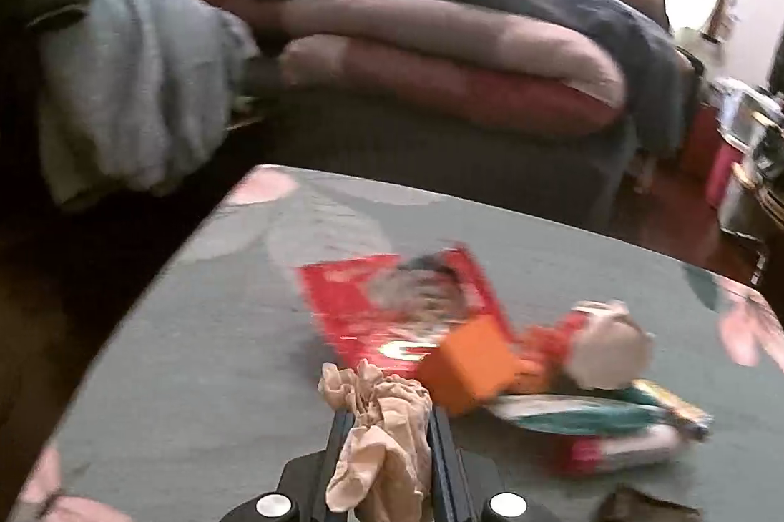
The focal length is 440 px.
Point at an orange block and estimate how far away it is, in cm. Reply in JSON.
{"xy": [471, 367], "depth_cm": 20.0}
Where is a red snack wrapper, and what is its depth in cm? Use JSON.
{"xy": [384, 309], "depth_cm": 24.5}
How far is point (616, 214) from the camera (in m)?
1.60
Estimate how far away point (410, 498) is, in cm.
9.0
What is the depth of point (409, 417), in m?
0.11
